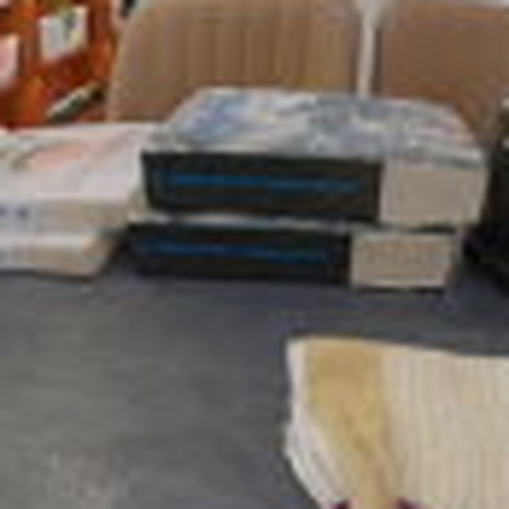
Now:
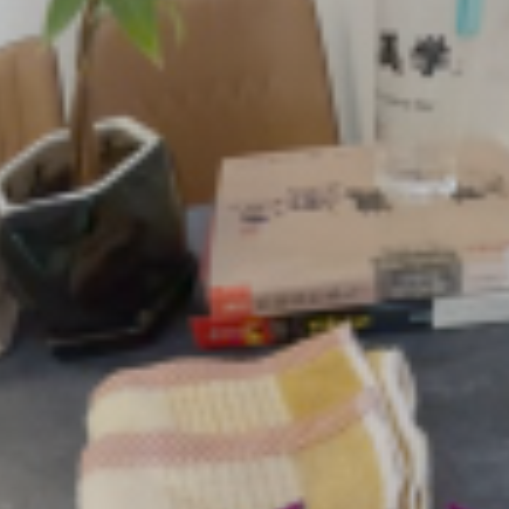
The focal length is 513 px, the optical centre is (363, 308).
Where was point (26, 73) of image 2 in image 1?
[318, 26]
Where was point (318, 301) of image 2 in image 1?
out of view
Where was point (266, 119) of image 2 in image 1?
out of view
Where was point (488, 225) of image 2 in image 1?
out of view
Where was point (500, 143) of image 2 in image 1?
out of view
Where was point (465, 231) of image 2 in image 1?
out of view
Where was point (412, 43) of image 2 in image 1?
out of view
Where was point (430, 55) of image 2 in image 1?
out of view
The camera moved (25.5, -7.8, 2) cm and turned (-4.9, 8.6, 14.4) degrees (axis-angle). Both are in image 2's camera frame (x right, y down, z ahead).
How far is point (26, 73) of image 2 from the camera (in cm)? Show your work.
In image 1: (318, 26)
Lens distortion: too large to triangulate
Depth ≈ 60.5 cm
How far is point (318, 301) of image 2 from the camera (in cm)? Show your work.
In image 1: out of view, so can't triangulate
Depth ≈ 29.0 cm
